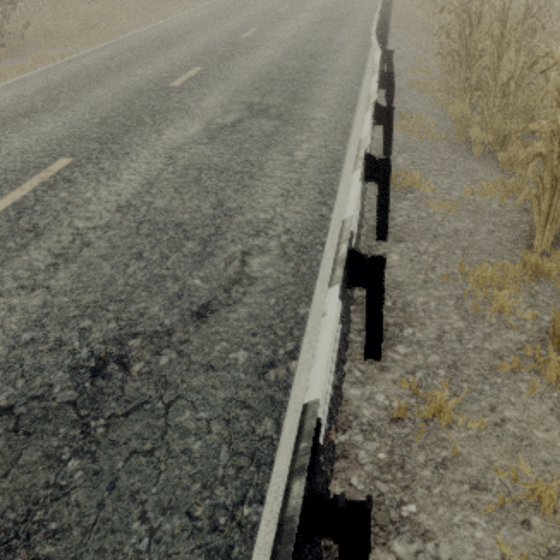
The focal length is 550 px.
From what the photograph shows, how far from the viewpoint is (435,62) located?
46.0 ft

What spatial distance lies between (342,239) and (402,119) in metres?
6.52

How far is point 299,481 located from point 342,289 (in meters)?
1.62

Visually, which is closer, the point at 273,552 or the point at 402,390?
the point at 273,552

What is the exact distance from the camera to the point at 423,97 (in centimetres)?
1119

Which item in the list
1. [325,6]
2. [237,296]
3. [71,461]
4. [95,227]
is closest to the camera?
[71,461]

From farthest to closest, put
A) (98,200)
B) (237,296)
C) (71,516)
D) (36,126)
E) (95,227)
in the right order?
1. (36,126)
2. (98,200)
3. (95,227)
4. (237,296)
5. (71,516)

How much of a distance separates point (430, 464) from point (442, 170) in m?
5.30

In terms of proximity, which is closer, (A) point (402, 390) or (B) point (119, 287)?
(A) point (402, 390)

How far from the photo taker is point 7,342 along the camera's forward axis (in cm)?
432

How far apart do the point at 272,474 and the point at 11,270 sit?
3.32 m

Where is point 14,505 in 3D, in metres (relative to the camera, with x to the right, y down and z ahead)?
(-1.39, 1.22, 3.07)

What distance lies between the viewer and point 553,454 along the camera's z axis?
10.7 ft

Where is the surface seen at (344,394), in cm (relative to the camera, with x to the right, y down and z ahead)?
(48, 83, 385)

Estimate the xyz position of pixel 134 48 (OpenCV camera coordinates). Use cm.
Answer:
(-348, -573, 1511)

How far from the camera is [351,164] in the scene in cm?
757

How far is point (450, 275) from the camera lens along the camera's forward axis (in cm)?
523

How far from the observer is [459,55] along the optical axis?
9.46m

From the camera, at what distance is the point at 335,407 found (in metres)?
3.71

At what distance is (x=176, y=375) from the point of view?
3.93m

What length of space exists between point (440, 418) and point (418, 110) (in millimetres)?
8025

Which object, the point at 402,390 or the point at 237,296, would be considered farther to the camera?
the point at 237,296

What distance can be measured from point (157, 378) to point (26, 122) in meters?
6.93
